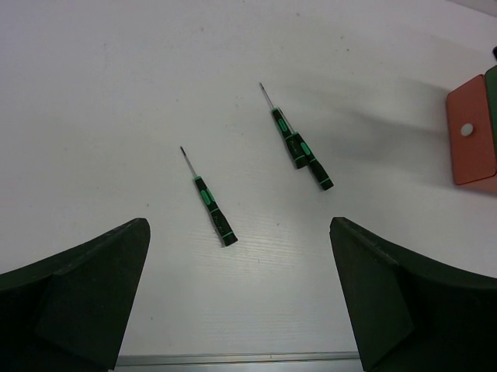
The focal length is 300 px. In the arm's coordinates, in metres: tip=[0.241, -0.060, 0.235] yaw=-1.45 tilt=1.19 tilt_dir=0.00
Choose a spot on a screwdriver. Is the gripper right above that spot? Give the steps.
Screwdriver: at (223, 228)
Spot straight below the gripper: (191, 257)
Error right in the image ~ 0.035 m
Error up in the image ~ 0.035 m
Image right, in the arm's axes = (cos(yaw), sin(yaw)) = (cos(-1.45), sin(-1.45)) = (0.121, -0.993)
Image up, in the arm's axes = (-sin(yaw), cos(yaw)) = (0.993, 0.121)
Move = error right * image right + error up * image up = 0.035 * (0.121, -0.993) + 0.035 * (0.993, 0.121) = (0.039, -0.031) m
Goal = tip + move = (0.241, -0.060) + (0.039, -0.031) = (0.280, -0.091) m
Distance to move = sqrt(0.039**2 + (-0.031)**2) = 0.050 m
Lined up (within 0.02 m)? 0.050 >= 0.02, so no
